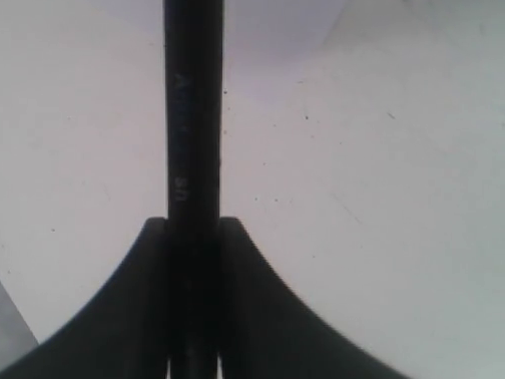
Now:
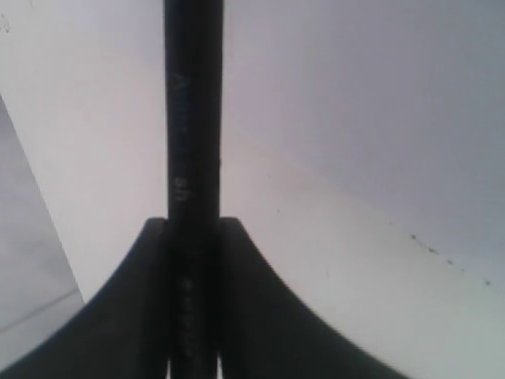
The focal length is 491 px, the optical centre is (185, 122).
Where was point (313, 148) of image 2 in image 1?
[140, 63]
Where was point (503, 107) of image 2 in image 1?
[251, 41]
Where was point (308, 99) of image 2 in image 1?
[135, 27]
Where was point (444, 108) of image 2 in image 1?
hidden
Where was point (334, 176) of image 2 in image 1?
[155, 83]
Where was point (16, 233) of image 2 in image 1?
out of view
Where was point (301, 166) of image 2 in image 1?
[132, 76]
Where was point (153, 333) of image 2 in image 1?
on the gripper
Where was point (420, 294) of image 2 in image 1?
hidden
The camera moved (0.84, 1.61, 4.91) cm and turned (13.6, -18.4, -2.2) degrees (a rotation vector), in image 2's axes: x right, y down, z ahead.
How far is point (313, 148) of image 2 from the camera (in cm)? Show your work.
In image 1: (140, 63)
Lens distortion: small
With the camera's turn undone = (140, 63) rotated by (-13.6, 18.4, 2.2) degrees = (301, 182)
Disparity in y = 182 - 148 = 34 px
Pixels from centre = 182 - 122 = 60 px
Depth = (focal length * move down - pixels from centre * move ahead) / disparity = (491 * 1.61 - 60 * 4.91) / 34 = (790.51 - 294.6) / 34 = 495.91 / 34 = 14.6 cm
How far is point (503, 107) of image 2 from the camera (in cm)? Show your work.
In image 1: (251, 41)
Lens distortion: small
With the camera's turn undone = (251, 41) rotated by (-13.6, 18.4, 2.2) degrees = (425, 163)
Disparity in x = 425 - 503 = -78 px
Pixels from centre = 425 - 185 = 240 px
Depth = (focal length * move right - pixels from centre * move ahead) / disparity = (491 * 0.84 - 240 * 4.91) / (-78) = (412.44 - 1178.4) / (-78) = -765.96 / (-78) = 9.8 cm
